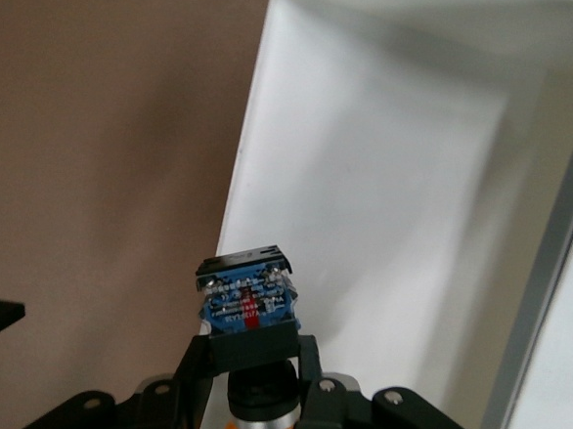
How far off is the white drawer floor at (374, 177) from the button at (249, 303) (m)? Round it. Leave out the unit.
0.10
Please tell me the depth of the button at (249, 303) as seen from the camera. Give it in m. Round it. Leave out the unit.
0.14
Which is farther away in this picture, the white drawer floor at (374, 177) or the spot at (173, 57)?
spot at (173, 57)
I'd like to know which is nearer the camera: the spot at (80, 8) or the spot at (495, 289).
spot at (495, 289)
Which is the more distant of the spot at (212, 14) and the spot at (428, 348)?
spot at (212, 14)
From the camera, how far is the spot at (375, 178) (m)? Round it. Leave out the unit.
0.20
How far away from the viewer does the spot at (385, 285) sit (m)? Round it. Leave out the unit.
0.21
